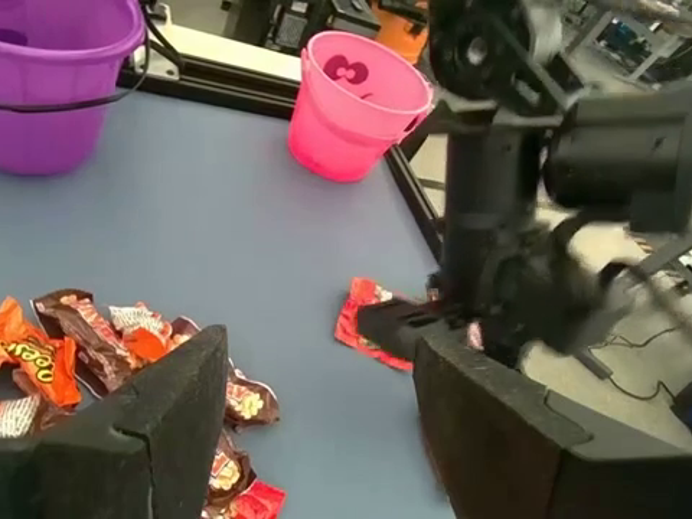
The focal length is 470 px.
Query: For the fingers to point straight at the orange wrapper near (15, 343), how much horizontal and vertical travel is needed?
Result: left: 16.4cm, down: 8.2cm
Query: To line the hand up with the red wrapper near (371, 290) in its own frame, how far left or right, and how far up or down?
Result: right: 7.3cm, down: 12.1cm
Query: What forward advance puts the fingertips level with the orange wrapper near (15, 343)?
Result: approx. 13.8cm
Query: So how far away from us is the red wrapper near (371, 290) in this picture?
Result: approx. 43.5cm
